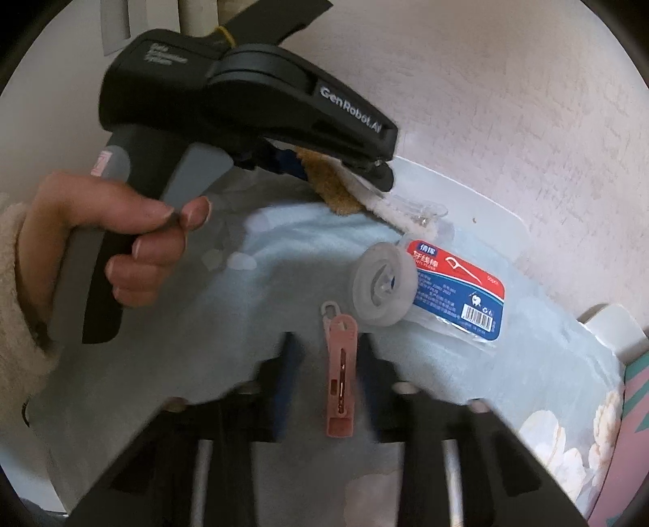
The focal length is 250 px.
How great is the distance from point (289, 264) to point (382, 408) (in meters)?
0.150

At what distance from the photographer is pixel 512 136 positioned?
0.165m

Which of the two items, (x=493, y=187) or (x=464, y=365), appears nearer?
(x=464, y=365)

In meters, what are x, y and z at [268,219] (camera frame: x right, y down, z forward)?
(-0.052, -0.051, 0.241)

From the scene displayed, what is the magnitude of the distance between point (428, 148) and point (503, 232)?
0.133 metres

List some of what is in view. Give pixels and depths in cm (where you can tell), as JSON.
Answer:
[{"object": "pink clothes peg", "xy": [341, 382]}, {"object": "light blue cloth", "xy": [203, 317], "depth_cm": 17.6}]

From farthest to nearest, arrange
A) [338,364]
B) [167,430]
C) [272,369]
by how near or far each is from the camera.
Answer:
[338,364], [272,369], [167,430]

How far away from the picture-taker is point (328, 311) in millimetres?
183

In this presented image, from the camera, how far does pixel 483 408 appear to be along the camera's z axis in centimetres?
6.8

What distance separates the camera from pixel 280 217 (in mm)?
242

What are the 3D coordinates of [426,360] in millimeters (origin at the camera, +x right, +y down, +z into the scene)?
(75, 64, 158)

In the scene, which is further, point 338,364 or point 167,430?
point 338,364

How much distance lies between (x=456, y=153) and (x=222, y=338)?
0.296 m

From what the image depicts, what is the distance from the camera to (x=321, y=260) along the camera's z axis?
21.1 cm

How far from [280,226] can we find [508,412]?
25.7 cm

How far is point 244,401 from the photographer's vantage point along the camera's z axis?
78 mm

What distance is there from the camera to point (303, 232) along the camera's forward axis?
22.9 centimetres

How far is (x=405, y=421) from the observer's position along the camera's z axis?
0.069 metres
